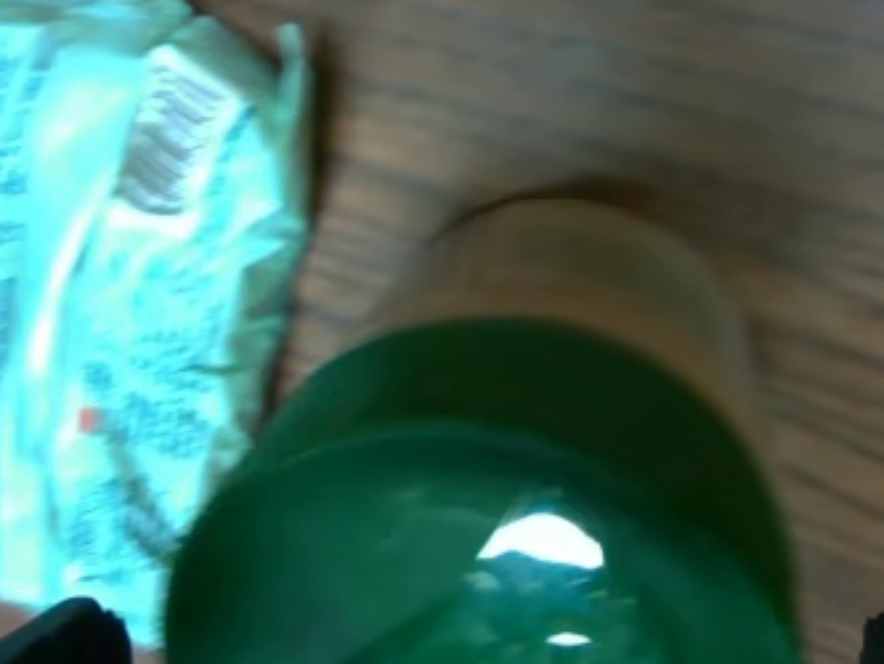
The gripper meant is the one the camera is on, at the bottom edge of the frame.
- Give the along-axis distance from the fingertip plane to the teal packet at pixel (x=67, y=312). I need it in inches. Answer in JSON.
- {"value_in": 2.5}
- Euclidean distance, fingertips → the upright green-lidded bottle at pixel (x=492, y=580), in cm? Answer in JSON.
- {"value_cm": 2.7}
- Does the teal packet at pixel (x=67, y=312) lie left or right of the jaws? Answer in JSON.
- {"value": "left"}
